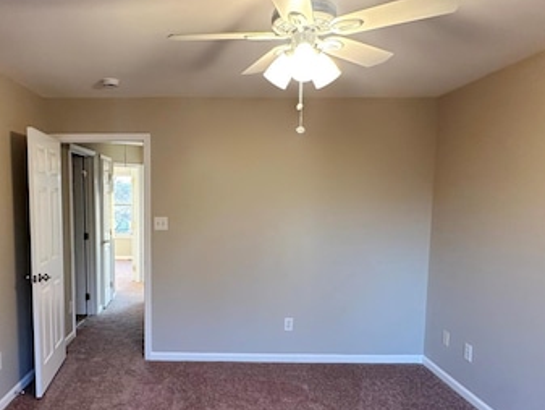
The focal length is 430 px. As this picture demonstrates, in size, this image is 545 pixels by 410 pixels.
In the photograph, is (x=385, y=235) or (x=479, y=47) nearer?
(x=479, y=47)

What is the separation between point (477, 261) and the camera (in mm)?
3355

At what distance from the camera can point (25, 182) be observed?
10.3 feet

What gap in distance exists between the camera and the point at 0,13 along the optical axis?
191cm

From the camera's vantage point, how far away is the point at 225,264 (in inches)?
150

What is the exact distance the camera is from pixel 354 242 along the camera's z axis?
156 inches

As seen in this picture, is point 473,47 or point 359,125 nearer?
point 473,47

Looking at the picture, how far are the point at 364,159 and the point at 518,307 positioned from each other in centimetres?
164

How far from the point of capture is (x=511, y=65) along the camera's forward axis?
3.09 meters

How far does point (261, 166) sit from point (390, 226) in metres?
1.27

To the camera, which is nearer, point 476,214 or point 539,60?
point 539,60

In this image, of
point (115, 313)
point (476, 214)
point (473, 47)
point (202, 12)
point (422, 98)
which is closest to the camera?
point (202, 12)

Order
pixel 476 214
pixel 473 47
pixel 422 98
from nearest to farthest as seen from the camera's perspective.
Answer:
pixel 473 47, pixel 476 214, pixel 422 98

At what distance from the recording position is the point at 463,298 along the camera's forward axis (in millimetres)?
3514

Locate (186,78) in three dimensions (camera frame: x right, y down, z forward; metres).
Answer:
(-0.66, -0.91, 3.15)

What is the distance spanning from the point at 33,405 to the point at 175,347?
4.28 feet

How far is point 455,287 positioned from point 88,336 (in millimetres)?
3555

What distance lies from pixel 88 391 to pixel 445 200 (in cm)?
328

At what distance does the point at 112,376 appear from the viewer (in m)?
3.35

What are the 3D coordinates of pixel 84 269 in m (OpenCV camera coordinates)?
(-2.34, 0.81, 4.95)

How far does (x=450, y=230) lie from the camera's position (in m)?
3.74

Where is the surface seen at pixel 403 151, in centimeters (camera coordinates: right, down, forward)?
(109, -44, 401)

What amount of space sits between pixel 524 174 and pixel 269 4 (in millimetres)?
1946
